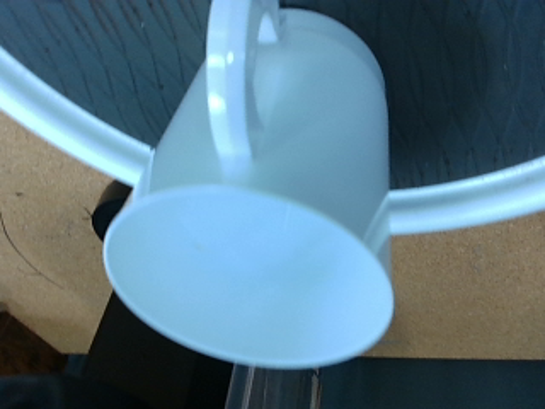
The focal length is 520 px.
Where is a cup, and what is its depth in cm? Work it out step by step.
Location: (286, 276)
Edge pixels: (212, 356), (359, 39)
Size in the image = √((359 − 212)² + (356 − 39)²) = 349 px
True size ≈ 10.7 cm
Depth = focal length × true size / size in the image = 520 × 10.7 / 349 = 15.9 cm
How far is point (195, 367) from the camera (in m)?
0.48
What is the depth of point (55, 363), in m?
0.87
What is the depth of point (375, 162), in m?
0.13
